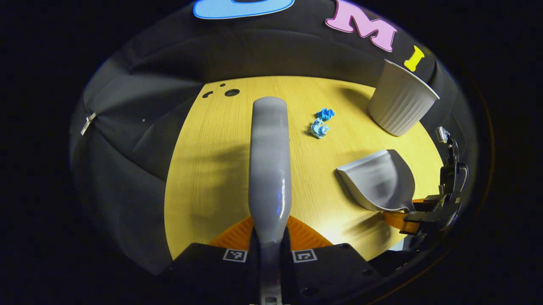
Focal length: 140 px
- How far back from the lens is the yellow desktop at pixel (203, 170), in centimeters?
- About 25.6 centimeters
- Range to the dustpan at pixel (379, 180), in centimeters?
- About 23.6 centimeters
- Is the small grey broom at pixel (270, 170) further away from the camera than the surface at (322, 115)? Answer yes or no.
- No
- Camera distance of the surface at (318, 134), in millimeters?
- About 297 millimeters
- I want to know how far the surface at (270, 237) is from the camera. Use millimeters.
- About 90 millimeters
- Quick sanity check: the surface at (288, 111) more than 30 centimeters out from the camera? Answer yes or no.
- Yes
